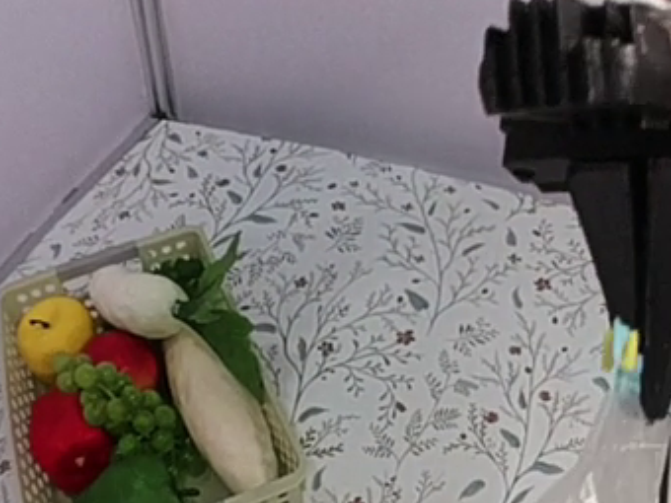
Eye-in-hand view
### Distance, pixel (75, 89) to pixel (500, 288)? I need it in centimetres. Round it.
57 centimetres

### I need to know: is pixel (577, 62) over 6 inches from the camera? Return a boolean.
false

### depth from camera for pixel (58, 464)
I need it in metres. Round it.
0.48 metres

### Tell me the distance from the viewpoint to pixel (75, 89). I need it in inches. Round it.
32 inches

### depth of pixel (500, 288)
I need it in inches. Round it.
27 inches

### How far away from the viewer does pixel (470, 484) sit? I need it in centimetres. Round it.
51 centimetres

